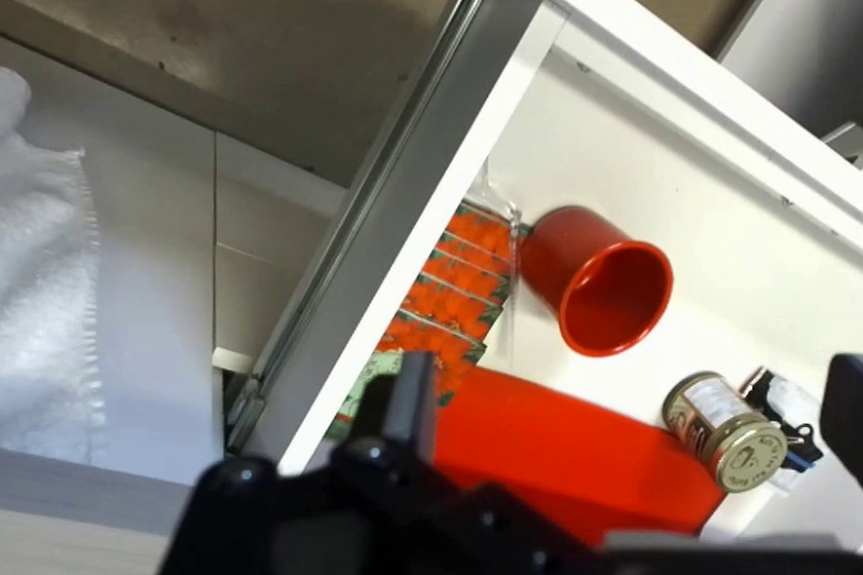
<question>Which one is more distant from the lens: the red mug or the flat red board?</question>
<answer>The flat red board</answer>
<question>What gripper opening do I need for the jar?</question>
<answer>About 2.6 inches</answer>
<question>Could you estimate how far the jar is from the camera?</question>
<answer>About 24.8 inches</answer>
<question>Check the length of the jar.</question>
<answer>About 4.4 inches</answer>
